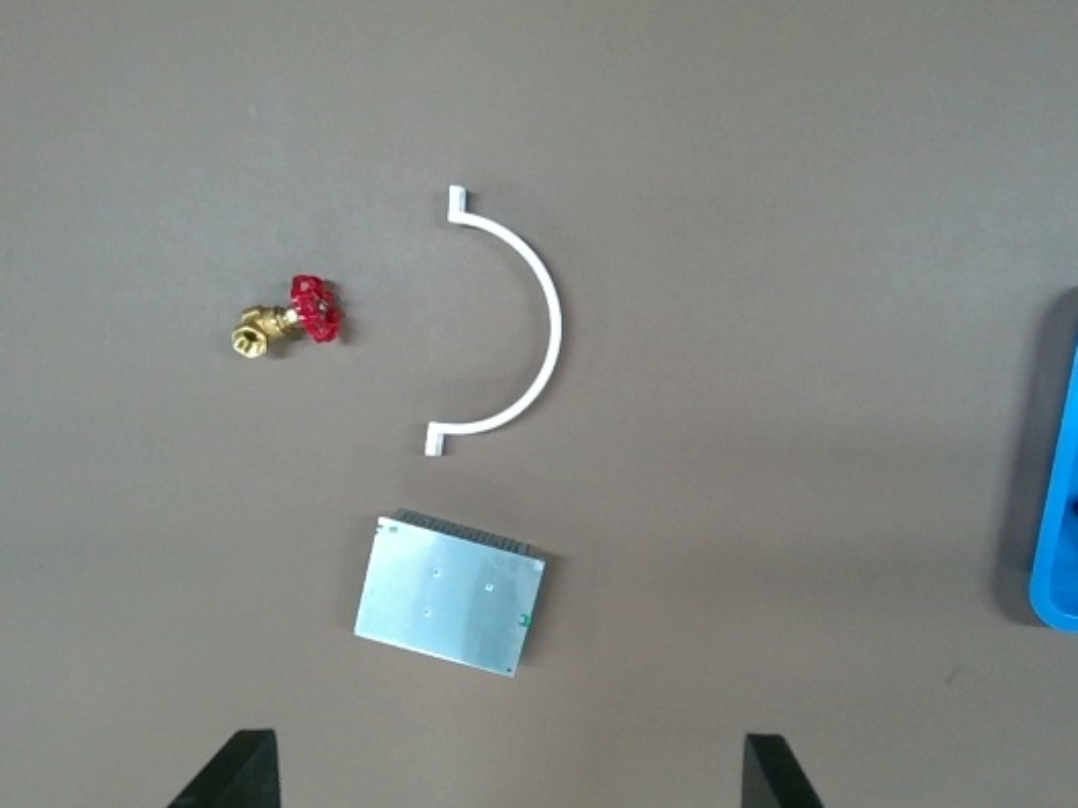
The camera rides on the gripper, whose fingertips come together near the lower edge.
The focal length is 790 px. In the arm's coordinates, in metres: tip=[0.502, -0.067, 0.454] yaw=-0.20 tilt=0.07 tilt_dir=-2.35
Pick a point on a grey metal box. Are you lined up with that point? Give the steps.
Grey metal box: at (452, 591)
Going straight down, the gripper lands at: (569, 471)
Gap right in the image ≈ -0.090 m
Gap up in the image ≈ -0.086 m
Image right, in the arm's axes = (cos(yaw), sin(yaw)) = (cos(-0.20), sin(-0.20)) = (0.980, -0.199)
Image up, in the arm's axes = (-sin(yaw), cos(yaw)) = (0.199, 0.980)
Move = gap right × image right + gap up × image up = -0.090 × (0.980, -0.199) + (-0.086) × (0.199, 0.980) = (-0.105, -0.066) m
Target = tip + move = (0.502, -0.067) + (-0.105, -0.066) = (0.397, -0.133) m
Length of the move = √((-0.105)² + (-0.066)²) = 0.124 m
Lined up (within 0.02 m)? 0.124 ≥ 0.02, so no
